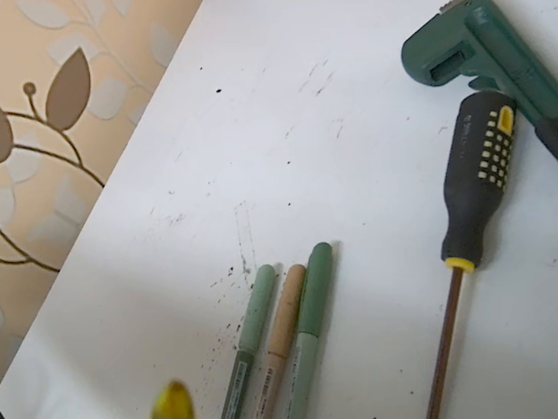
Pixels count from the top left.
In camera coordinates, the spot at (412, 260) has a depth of 32 cm.
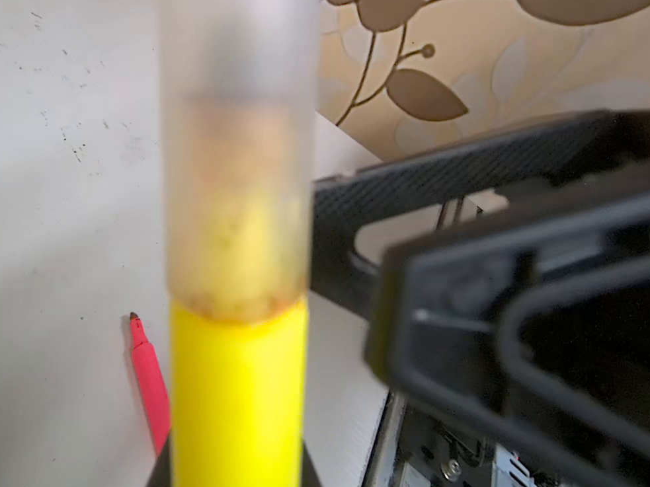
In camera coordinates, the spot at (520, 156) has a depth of 10 cm.
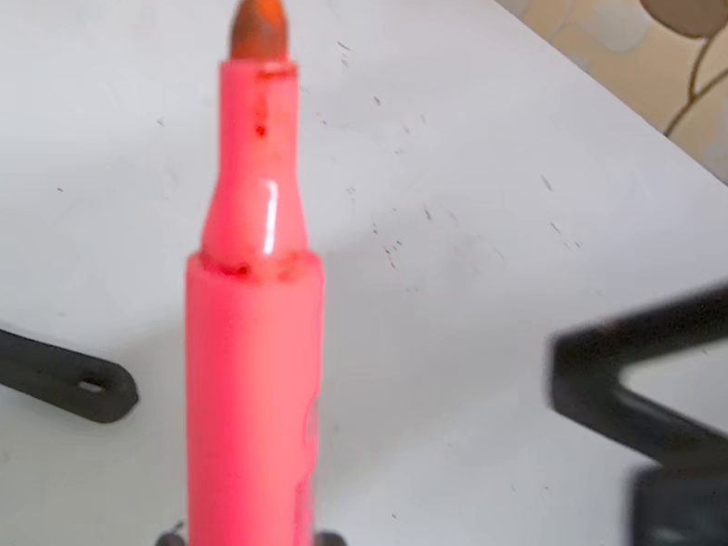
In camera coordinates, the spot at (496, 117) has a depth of 53 cm.
